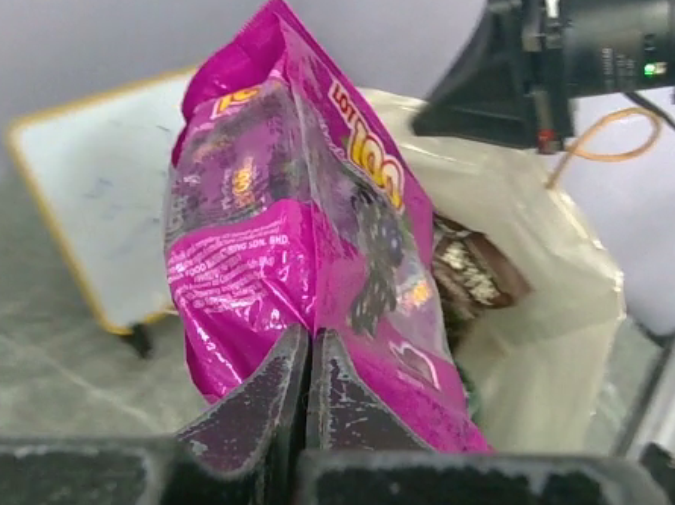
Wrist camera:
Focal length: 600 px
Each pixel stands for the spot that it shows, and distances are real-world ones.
The straight-line distance between point (578, 348) and point (161, 322) is 39.9 cm.
Measured from the camera, point (128, 131) is 56.9 cm away.
In the real scene, point (639, 243) and point (131, 161) are separated by 62.7 cm, point to point.
distance from point (264, 332) to point (128, 131) is roughly 48.0 cm
Point (161, 322) has a depth from the camera of 60.7 cm.
Point (639, 243) sits 76.7 cm from the camera.
